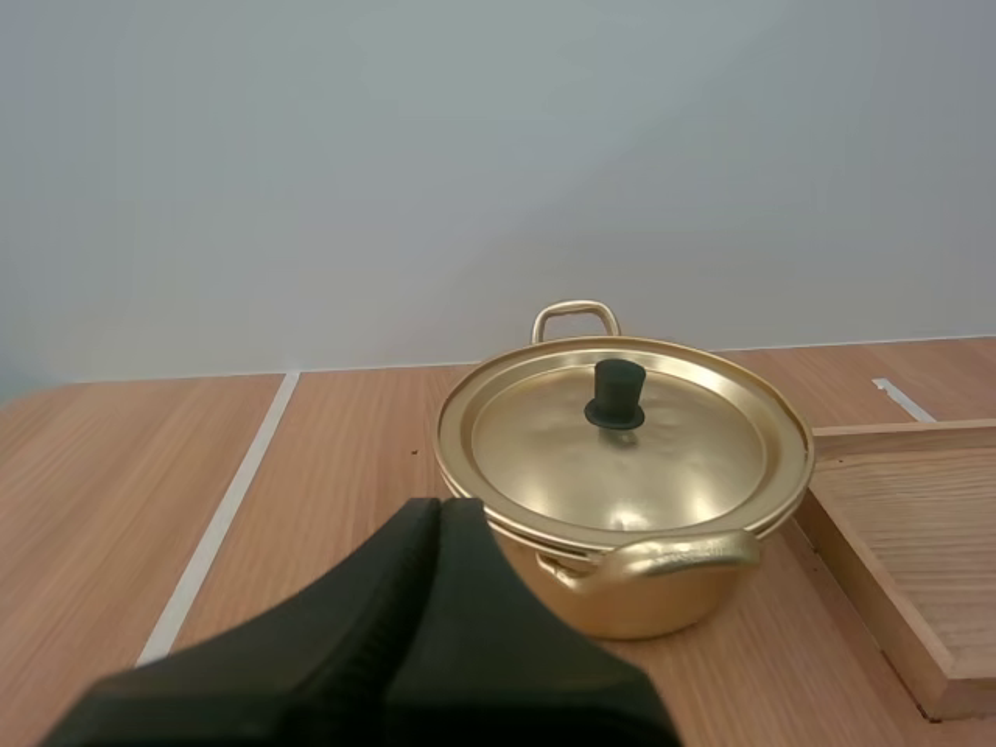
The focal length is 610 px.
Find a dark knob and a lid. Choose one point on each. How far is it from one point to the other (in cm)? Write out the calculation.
Dark knob: at (617, 411), depth ~ 26.8 cm
Lid: at (607, 442), depth ~ 26.0 cm
Gap in the image plane ~ 1.4 cm
Depth gap = 26.8 - 26.0 = 0.8 cm
Distance = sqrt(gap in the image plane**2 + depth gap**2) = sqrt(1.4**2 + 0.8**2) = 1.6 cm
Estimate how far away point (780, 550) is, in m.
0.30
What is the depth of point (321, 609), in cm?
7.5
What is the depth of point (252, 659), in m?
0.06
